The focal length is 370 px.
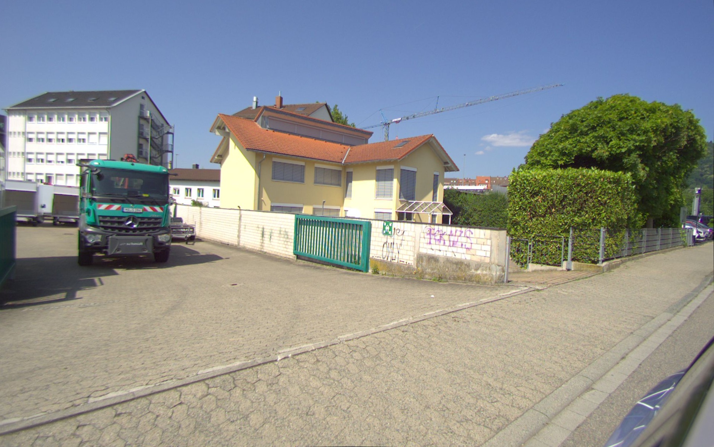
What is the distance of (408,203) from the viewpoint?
28220 millimetres

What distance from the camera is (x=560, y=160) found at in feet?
41.3

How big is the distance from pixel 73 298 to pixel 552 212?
12.2 meters

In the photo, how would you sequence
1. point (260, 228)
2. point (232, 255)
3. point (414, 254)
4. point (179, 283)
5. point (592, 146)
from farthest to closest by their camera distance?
point (260, 228), point (232, 255), point (592, 146), point (414, 254), point (179, 283)

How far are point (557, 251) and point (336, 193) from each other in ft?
71.9

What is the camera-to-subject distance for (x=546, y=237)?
11.3 m

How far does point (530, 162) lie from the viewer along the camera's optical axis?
539 inches

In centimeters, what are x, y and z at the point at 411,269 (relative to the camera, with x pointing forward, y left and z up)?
(983, -158, -128)

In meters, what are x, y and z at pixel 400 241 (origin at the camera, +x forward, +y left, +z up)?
(10.25, -1.33, -0.60)

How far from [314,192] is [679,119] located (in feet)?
73.7

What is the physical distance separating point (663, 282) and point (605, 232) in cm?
187

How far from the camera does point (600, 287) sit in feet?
25.6

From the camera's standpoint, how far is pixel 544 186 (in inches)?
444

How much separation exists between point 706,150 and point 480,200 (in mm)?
15475

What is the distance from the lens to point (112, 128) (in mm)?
56328

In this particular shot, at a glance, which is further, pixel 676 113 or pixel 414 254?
pixel 676 113

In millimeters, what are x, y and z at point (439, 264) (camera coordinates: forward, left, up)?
(9159, -2175, -1086)

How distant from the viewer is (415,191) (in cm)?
2876

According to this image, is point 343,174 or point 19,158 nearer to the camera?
point 343,174

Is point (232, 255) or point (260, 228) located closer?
point (232, 255)

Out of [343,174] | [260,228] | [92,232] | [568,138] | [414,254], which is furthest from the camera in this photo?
[343,174]

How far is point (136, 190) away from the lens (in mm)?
12755

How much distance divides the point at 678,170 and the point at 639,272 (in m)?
9.66
